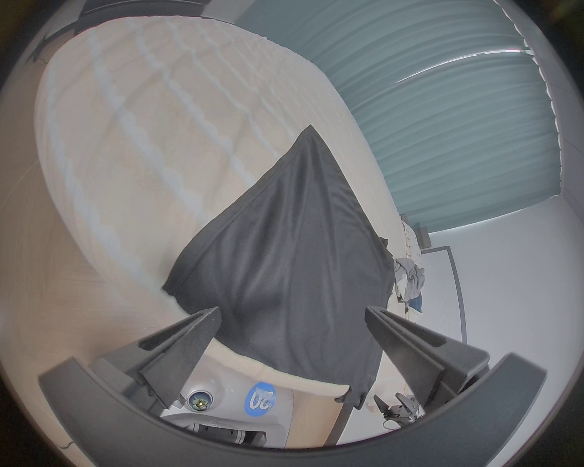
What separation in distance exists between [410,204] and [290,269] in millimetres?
1950

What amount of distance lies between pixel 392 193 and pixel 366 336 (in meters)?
1.690

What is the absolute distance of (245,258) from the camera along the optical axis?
5.96 inches

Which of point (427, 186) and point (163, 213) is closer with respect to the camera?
point (163, 213)

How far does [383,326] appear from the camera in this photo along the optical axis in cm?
6.9

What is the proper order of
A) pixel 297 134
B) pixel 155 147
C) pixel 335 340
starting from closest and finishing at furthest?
pixel 155 147
pixel 335 340
pixel 297 134

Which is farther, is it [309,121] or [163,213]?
[309,121]

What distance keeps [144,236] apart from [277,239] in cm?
13.3

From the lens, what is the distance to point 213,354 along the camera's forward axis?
0.407 ft

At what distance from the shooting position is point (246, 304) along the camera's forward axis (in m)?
0.140

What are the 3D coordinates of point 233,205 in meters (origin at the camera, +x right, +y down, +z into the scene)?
(-0.060, -0.030, 0.158)

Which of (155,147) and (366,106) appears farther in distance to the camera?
(366,106)

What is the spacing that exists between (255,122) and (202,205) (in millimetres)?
163

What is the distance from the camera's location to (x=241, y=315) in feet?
0.438

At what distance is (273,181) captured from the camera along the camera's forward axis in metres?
0.199

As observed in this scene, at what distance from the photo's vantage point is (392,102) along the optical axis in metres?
0.968

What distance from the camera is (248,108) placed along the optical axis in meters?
0.201

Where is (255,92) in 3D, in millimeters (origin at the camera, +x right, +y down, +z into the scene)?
(-64, -255, 222)

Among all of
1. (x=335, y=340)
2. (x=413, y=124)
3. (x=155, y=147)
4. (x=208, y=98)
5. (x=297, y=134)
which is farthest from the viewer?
(x=413, y=124)

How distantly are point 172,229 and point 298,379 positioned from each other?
25.1 cm

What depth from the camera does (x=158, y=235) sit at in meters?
0.106

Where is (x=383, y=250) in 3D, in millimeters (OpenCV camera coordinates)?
(324, 57, 506)

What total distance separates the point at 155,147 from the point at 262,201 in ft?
0.415
